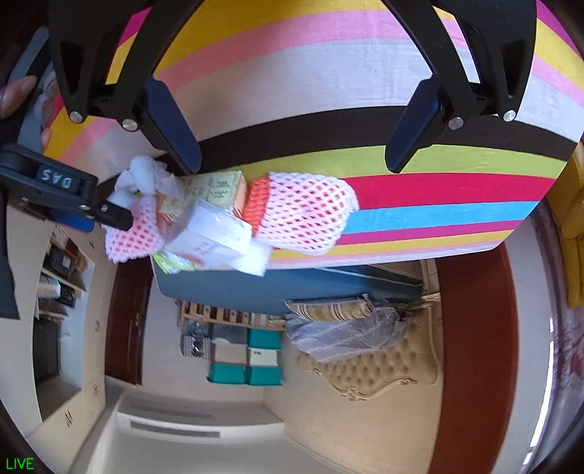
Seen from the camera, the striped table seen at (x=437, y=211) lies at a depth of 28.0 cm.
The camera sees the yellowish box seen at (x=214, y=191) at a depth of 22.1 cm.
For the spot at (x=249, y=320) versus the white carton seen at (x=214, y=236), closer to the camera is the white carton seen at (x=214, y=236).
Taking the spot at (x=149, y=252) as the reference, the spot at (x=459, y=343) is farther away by 27.7 cm.
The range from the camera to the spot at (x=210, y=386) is 317.8 cm.
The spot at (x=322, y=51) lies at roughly 11.8 cm from the camera.
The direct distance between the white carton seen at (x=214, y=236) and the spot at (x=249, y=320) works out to 340.2 cm.
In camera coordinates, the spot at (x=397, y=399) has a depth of 151.5 cm.
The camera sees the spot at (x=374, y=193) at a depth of 25.9 cm.
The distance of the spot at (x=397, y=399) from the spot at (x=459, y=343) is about 166.3 cm.
